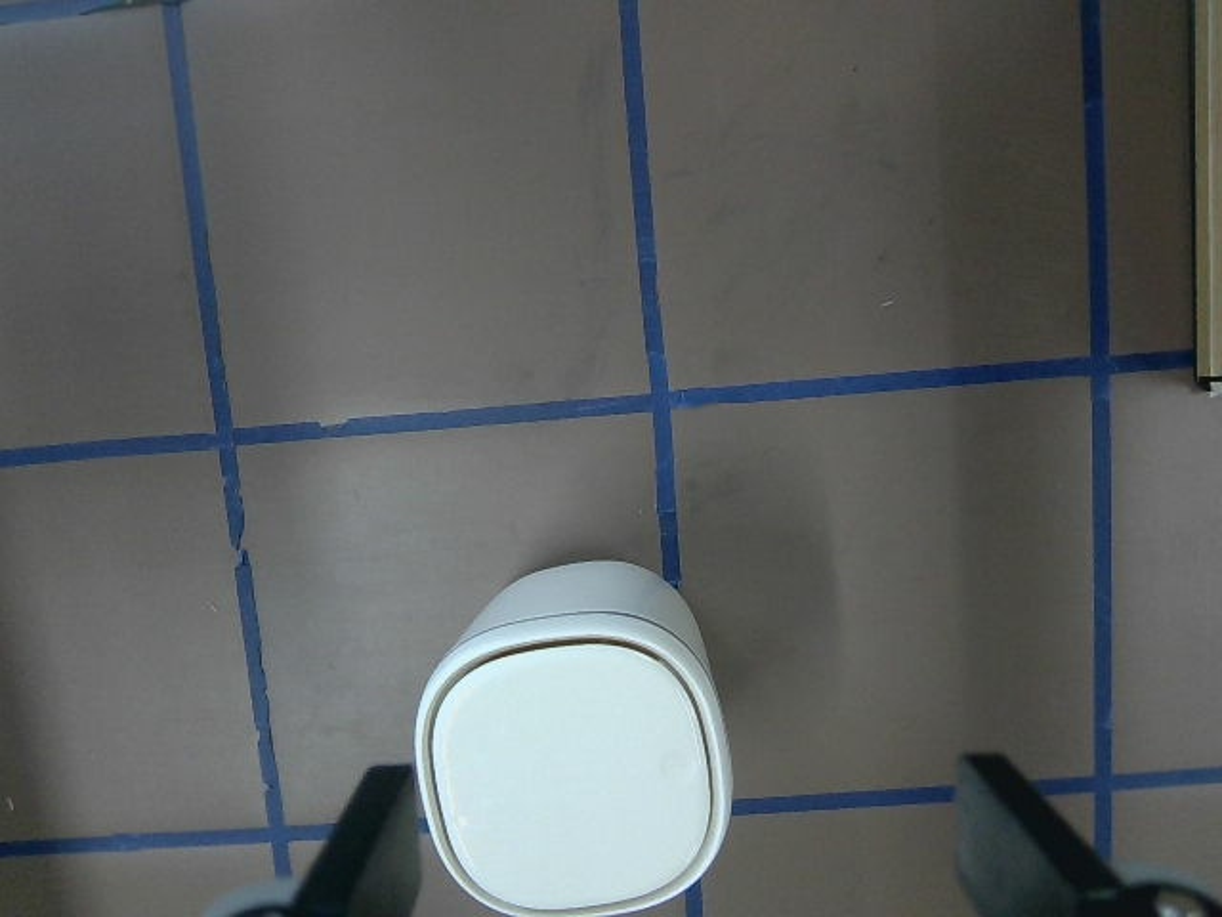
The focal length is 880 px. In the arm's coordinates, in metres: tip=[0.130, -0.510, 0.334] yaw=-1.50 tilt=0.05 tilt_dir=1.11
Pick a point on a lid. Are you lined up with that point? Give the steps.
Lid: pixel (569, 759)
Going straight down, the gripper lands at: (666, 524)
Error right in the picture ≈ -0.043 m
Error up in the picture ≈ -0.077 m
Picture right, in the arm's axes = (cos(yaw), sin(yaw)) = (cos(-1.50), sin(-1.50)) = (0.071, -0.997)
Picture up, in the arm's axes = (-sin(yaw), cos(yaw)) = (0.997, 0.071)
Move = error right × picture right + error up × picture up = -0.043 × (0.071, -0.997) + (-0.077) × (0.997, 0.071) = (-0.080, 0.037) m
Target = tip + move = (0.130, -0.510) + (-0.080, 0.037) = (0.050, -0.473) m
Length of the move = √((-0.080)² + 0.037²) = 0.088 m
Lined up (within 0.02 m)? 0.088 ≥ 0.02, so no
